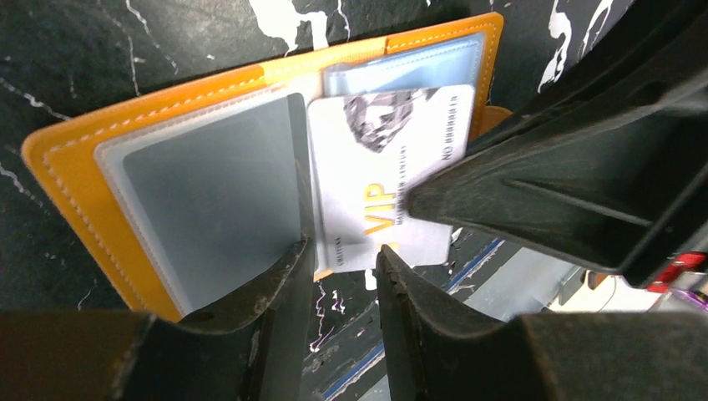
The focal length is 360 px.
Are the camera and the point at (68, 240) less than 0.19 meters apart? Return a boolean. True
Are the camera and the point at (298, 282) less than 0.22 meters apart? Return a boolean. True
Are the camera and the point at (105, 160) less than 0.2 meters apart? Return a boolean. True
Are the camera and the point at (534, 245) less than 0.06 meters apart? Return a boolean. False
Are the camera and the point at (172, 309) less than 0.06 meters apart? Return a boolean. False
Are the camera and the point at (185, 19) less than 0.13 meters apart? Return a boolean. True
